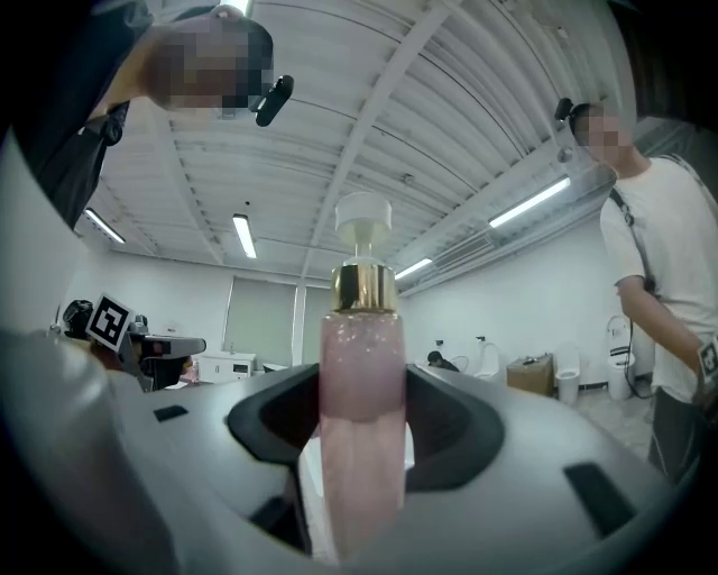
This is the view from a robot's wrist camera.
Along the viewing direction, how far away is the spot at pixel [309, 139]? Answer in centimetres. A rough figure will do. 130 centimetres
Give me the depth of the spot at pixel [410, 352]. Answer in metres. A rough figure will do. 4.88 metres
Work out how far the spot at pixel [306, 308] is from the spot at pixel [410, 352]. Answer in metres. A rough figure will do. 3.32 metres
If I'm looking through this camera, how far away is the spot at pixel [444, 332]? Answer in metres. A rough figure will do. 4.00 metres
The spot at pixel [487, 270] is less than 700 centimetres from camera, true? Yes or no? yes
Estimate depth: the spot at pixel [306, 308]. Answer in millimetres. 4180 millimetres
